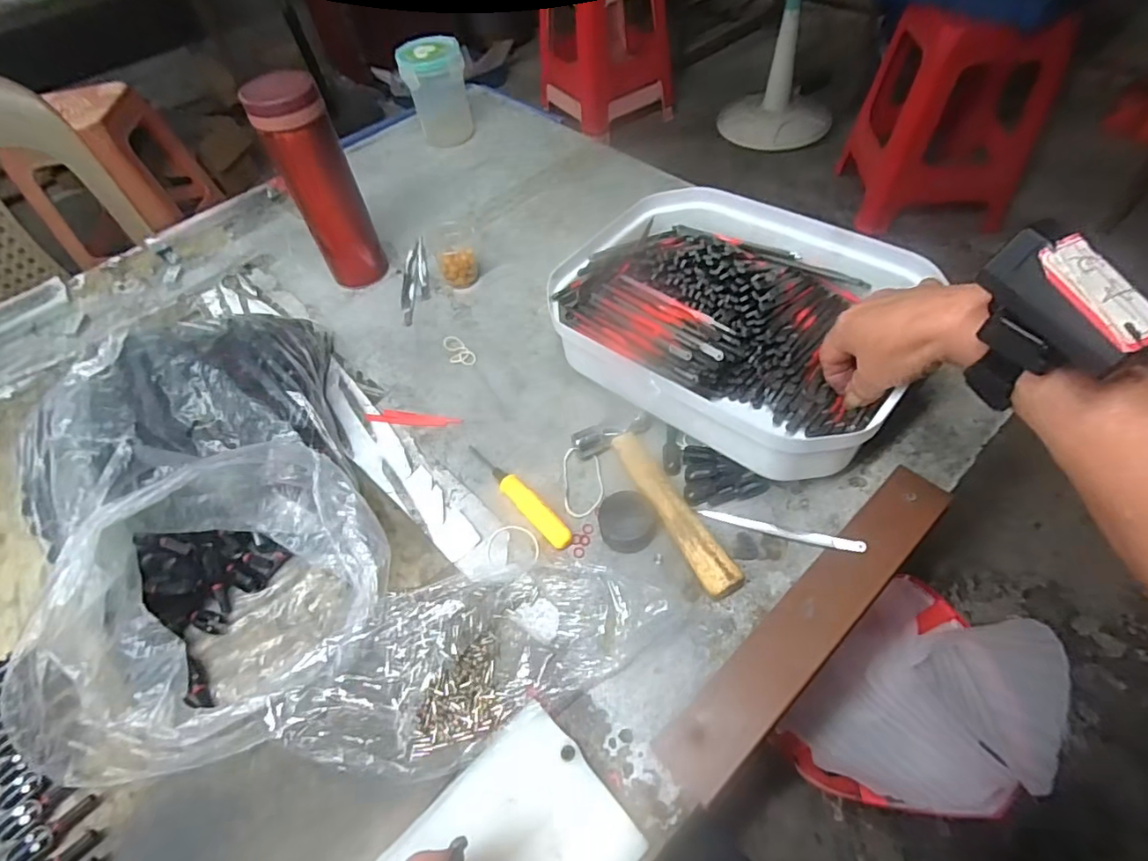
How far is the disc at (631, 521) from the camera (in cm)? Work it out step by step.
Edges: (627, 490), (627, 553)
True size parallel to the image plane ≈ 4.4 cm
Apparent size = 553 - 490 = 63 px
Focal length ≈ 560 px
Depth = focal length × true size / apparent size = 560 × 4.4 / 63 = 39.1 cm
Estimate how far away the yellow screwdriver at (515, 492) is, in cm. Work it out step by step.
Edges: (472, 446), (569, 546)
True size parallel to the image plane ≈ 10.3 cm
Apparent size = √((569 - 472)² + (546 - 446)²) = 139 px
Depth = focal length × true size / apparent size = 560 × 10.3 / 139 = 41.5 cm
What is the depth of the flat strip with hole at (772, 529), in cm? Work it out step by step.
Edges: (700, 515), (867, 550)
True size parallel to the image plane ≈ 11.4 cm
Apparent size = √((867 - 700)² + (550 - 515)²) = 171 px
Depth = focal length × true size / apparent size = 560 × 11.4 / 171 = 37.3 cm
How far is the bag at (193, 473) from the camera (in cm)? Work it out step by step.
Edges: (193, 320), (193, 768)
True size parallel to the image plane ≈ 30.1 cm
Apparent size = 768 - 320 = 448 px
Depth = focal length × true size / apparent size = 560 × 30.1 / 448 = 37.6 cm
